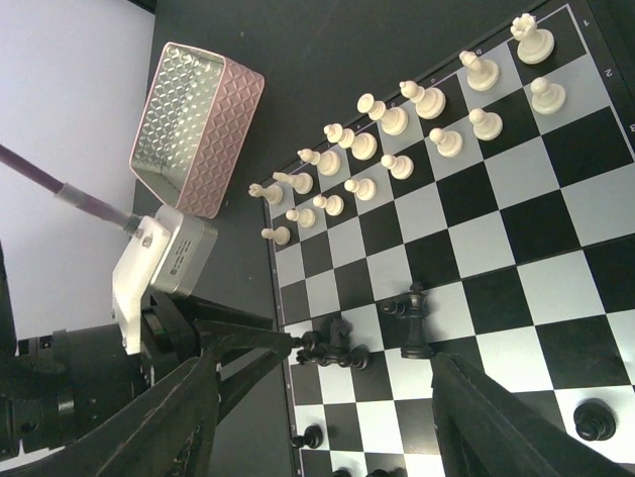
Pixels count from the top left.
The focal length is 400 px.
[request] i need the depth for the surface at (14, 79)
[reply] 23.3 inches
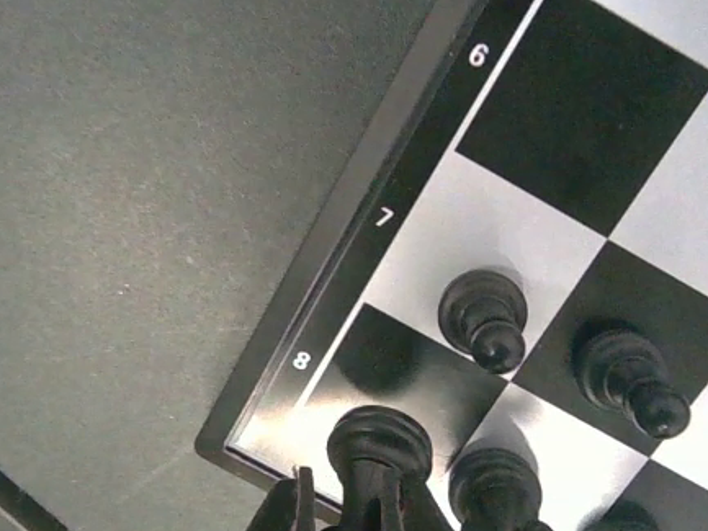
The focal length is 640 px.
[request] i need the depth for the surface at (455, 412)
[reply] 4.9 inches
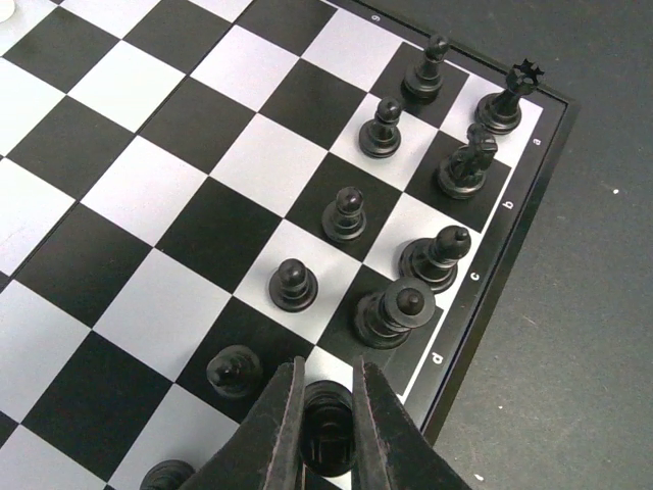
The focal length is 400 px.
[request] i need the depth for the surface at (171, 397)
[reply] 4.7 inches
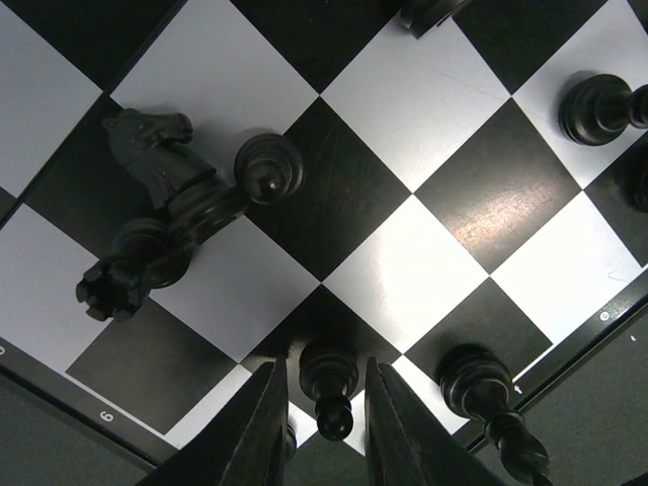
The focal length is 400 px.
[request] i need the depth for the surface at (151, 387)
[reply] 4.2 inches
